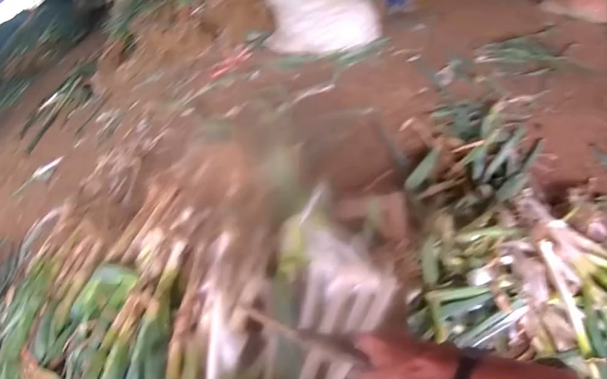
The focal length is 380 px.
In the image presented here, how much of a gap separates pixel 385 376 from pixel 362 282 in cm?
25.5

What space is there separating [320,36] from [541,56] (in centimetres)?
114.9

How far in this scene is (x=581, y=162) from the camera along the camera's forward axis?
1105 mm

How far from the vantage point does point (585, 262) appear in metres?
0.729

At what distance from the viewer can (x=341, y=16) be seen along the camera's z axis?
181.3cm

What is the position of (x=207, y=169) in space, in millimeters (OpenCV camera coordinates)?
(-240, -50, 919)

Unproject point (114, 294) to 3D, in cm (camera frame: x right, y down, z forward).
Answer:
(-40.5, 21.2, 70.4)

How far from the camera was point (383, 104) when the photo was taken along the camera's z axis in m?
1.460

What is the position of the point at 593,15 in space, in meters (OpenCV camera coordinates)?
(1.756, -1.132, 1.648)

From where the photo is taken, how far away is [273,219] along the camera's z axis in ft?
2.539

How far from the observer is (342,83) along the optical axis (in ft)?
5.271

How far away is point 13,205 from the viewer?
1.766 m

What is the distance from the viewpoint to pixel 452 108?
1.381 m

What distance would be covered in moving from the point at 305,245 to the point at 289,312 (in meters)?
0.142

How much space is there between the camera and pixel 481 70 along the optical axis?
1.540m

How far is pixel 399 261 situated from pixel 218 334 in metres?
0.366
